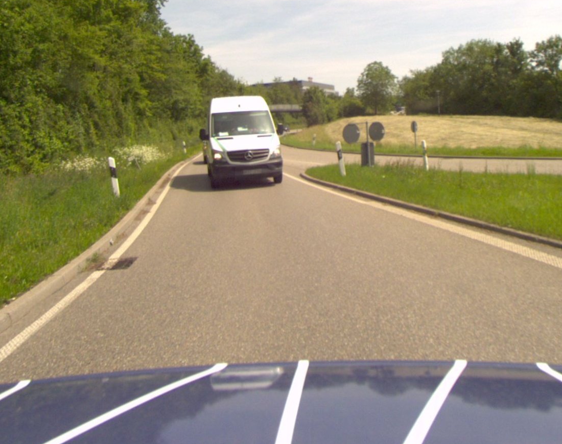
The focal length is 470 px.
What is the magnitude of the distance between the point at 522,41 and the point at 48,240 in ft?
221

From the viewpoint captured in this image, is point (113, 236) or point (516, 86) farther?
point (516, 86)

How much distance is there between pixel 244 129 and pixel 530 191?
8043 mm

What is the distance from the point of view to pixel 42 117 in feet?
59.2

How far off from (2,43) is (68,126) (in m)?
6.61

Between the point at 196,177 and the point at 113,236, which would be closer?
the point at 113,236

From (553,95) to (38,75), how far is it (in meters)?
55.8

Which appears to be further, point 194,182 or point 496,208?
point 194,182

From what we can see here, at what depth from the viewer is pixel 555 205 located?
770cm

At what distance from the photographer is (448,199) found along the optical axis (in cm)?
860

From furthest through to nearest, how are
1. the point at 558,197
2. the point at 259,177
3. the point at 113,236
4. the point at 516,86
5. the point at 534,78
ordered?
the point at 516,86 → the point at 534,78 → the point at 259,177 → the point at 558,197 → the point at 113,236

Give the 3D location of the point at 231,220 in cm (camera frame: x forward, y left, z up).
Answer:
(876, 88, 8)

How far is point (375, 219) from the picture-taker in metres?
8.04

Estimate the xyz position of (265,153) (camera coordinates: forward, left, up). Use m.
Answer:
(12.01, 0.36, 1.82)

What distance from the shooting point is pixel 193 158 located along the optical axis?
3146 centimetres

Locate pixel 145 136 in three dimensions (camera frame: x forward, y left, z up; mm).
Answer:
(35642, 10313, 6662)

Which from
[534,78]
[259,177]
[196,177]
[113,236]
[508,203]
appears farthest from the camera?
[534,78]

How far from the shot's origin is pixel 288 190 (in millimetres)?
12395

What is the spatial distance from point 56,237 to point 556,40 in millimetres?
62938

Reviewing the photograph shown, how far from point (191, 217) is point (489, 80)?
212 ft

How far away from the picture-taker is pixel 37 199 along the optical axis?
33.3 feet

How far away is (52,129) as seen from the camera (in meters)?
19.7

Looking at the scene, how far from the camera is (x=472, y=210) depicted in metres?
7.62
